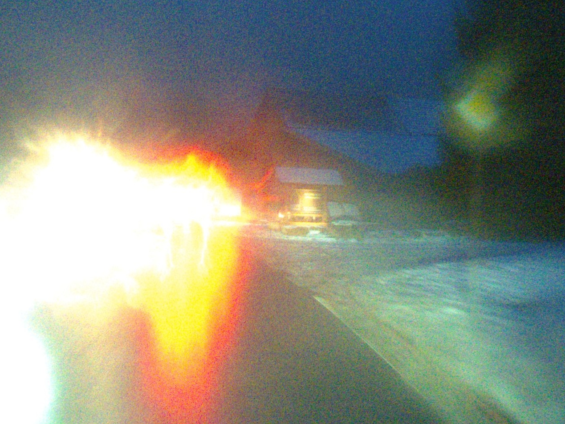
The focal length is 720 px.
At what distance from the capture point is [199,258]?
1016 inches

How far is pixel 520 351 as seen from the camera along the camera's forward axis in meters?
6.77

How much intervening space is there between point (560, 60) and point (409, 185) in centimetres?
700

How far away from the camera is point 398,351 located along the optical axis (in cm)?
721

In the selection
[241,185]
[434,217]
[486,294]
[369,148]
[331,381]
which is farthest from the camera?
[241,185]

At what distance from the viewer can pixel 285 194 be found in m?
32.1

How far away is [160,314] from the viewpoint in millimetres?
9428

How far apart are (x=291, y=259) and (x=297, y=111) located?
3148 centimetres

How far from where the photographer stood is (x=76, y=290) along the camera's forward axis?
11766 millimetres

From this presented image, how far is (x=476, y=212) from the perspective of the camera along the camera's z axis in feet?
87.7

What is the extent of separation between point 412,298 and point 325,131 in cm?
3533

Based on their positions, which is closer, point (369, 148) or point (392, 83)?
point (392, 83)

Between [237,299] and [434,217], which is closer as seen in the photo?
[237,299]

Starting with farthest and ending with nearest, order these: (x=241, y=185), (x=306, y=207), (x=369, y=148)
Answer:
(x=241, y=185)
(x=369, y=148)
(x=306, y=207)

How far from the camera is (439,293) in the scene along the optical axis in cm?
1110

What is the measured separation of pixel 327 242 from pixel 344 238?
242cm

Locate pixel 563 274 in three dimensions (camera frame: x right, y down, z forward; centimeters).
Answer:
(592, 125, 1549)

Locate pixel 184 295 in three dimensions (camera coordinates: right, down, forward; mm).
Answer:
(-1530, 1234, 11128)

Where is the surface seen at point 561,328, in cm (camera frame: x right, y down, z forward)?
(357, 142, 942)

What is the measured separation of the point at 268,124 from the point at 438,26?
43572 millimetres

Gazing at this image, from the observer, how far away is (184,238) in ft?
83.7

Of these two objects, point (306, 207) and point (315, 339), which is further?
point (306, 207)

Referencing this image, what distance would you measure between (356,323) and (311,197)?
930 inches
